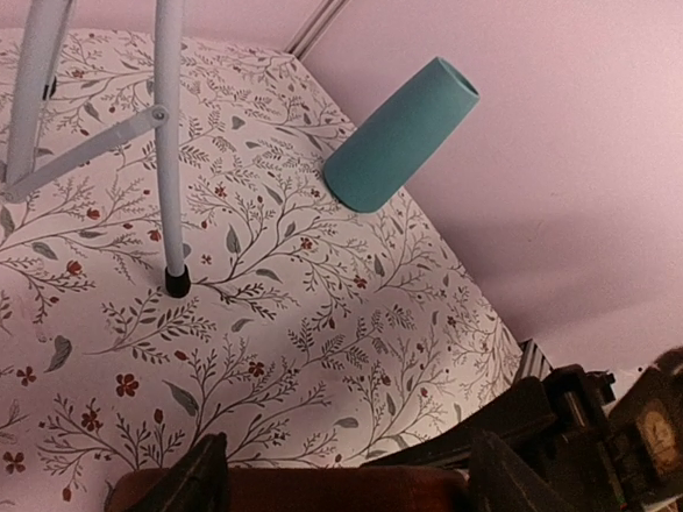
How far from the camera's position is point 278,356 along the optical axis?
12.65 inches

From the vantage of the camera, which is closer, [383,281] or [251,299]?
[251,299]

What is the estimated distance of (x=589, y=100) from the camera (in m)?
0.509

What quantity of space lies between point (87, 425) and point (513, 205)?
2.141 feet

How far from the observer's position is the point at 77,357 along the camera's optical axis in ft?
0.703

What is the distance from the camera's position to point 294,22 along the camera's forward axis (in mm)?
673

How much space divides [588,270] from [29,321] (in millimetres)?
733

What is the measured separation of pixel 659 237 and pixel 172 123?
0.686 metres

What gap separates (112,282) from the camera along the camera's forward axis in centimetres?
25.9

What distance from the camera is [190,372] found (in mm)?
263

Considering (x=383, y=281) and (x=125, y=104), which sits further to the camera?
(x=383, y=281)

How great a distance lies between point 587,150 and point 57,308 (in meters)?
0.694

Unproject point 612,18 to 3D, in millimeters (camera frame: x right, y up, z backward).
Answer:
(423, 373, -442)

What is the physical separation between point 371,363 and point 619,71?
569 mm

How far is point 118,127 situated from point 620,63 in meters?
0.662

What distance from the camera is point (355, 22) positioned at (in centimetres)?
67.7

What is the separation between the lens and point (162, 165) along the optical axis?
0.199 meters

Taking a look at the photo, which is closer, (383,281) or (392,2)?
(383,281)

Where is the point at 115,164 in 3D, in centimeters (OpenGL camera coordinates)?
(-20.5, 8.3, -31.5)

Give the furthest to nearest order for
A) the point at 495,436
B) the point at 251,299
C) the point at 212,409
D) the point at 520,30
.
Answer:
1. the point at 520,30
2. the point at 251,299
3. the point at 212,409
4. the point at 495,436

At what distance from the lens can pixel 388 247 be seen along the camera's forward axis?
52.4 centimetres

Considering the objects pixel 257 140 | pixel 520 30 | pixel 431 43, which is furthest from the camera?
pixel 431 43

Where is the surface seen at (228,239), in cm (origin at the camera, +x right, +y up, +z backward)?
(-10.5, 1.6, -35.8)
